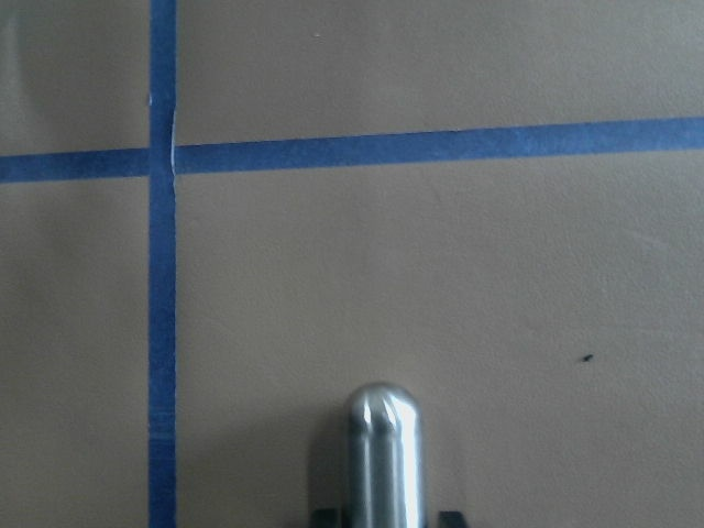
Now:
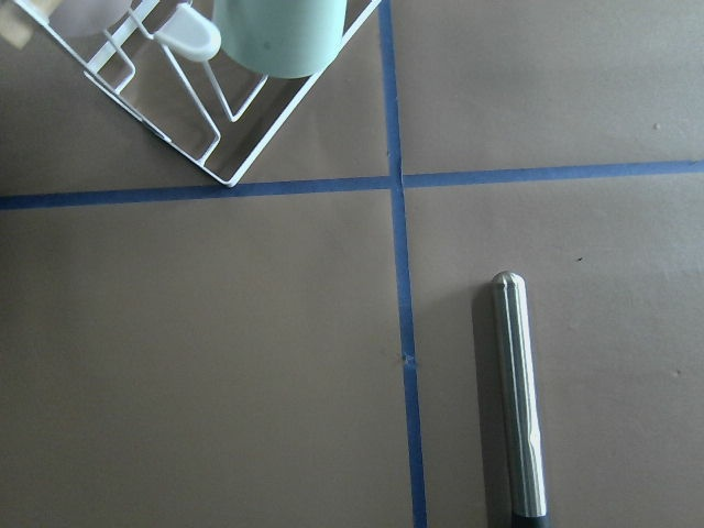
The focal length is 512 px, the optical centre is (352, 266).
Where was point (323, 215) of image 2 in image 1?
[14, 229]
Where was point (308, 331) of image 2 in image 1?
out of view
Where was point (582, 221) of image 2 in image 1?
[598, 263]
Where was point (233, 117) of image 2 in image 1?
out of view
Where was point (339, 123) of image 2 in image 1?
[57, 40]
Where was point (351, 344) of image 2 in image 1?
[48, 510]
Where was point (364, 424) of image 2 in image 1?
out of view
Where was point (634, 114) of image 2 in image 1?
out of view
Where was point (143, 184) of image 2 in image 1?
out of view
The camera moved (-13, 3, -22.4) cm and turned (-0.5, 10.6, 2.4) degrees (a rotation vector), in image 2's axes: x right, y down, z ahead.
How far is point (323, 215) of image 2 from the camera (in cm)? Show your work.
In image 1: (14, 229)
Lens distortion: small
With the camera's turn undone = (14, 229) rotated by (0.5, -10.6, -2.4) degrees = (-145, 237)
Parallax in x = -145 − 323 = -468 px
Pixels from centre = -145 − 352 = -497 px
Depth = (focal length × move right − pixels from centre × move ahead) ÷ parallax = (512 × (-13) − (-497) × (-22.4)) ÷ (-468) = (-6656 − 11132.8) ÷ (-468) = -17788.8 ÷ (-468) = 38.0 cm
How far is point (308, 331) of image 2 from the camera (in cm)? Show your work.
In image 1: out of view, so can't triangulate
Depth by eye ≈ 37.6 cm
